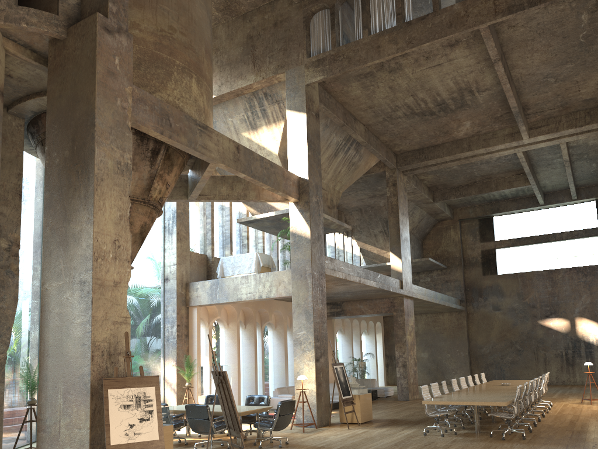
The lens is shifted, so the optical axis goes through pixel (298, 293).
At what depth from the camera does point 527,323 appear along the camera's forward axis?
2565cm

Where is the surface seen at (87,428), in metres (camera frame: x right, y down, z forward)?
(-2.61, 1.66, 6.36)

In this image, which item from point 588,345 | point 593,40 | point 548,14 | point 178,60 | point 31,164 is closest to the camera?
point 178,60

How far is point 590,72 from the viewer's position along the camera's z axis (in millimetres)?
14382

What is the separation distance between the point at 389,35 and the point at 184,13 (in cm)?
502

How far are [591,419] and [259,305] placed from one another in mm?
10603

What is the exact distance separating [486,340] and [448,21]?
18352mm

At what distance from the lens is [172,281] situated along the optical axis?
1527 centimetres

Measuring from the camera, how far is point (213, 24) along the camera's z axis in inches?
599

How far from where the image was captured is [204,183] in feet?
38.2

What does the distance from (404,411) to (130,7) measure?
40.5 feet

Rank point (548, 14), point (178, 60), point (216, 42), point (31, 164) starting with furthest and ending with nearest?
point (31, 164)
point (216, 42)
point (548, 14)
point (178, 60)

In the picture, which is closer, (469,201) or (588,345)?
(588,345)

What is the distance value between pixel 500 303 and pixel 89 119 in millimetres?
23678

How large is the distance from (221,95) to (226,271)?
5152mm

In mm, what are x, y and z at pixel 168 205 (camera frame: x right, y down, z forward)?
(-3981, -2696, 15653)

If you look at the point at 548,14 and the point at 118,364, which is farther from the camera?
the point at 548,14

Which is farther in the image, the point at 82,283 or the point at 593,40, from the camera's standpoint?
the point at 593,40

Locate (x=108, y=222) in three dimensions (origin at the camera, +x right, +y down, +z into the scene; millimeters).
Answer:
(-2547, -954, 6855)

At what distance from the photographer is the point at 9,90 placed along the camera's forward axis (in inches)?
350

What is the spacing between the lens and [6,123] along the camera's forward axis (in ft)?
30.9

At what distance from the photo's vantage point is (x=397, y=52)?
1218 cm

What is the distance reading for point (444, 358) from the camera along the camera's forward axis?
27247 mm
